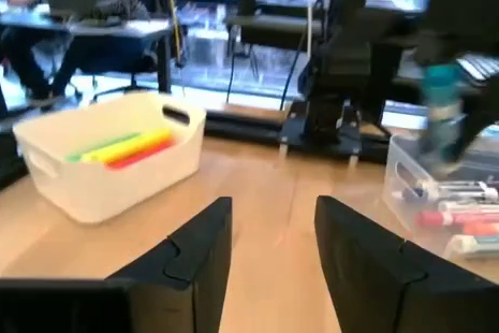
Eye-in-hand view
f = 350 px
### Robot self-check: advance 50 centimetres in gripper direction; still short of the marker at (469, 245)? Return a boolean.
False

### What's the left-right and up-down distance between where the gripper is pointing and the marker at (469, 245), in cm?
21.9 right / 15.4 down

